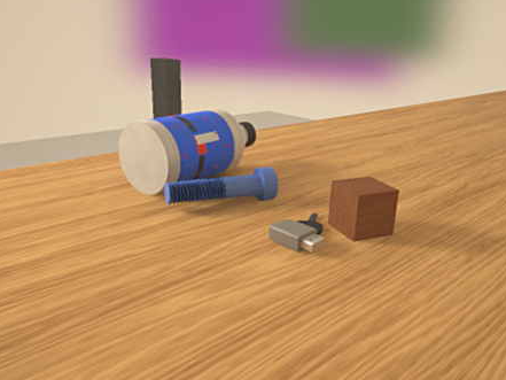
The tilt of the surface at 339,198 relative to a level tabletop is 90°.
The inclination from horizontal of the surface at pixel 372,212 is 90°.
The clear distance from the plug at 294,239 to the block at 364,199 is 1 inch.
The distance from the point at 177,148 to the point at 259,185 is 3 inches.
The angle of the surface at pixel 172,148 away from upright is 23°.
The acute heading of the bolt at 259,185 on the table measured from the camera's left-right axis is 22°.
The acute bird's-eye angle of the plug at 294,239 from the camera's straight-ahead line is 45°.
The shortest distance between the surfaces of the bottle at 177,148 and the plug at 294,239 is 5 inches.
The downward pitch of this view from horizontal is 19°.
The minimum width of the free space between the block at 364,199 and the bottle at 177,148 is 5 inches.
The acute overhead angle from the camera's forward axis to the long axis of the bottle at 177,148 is 37°.
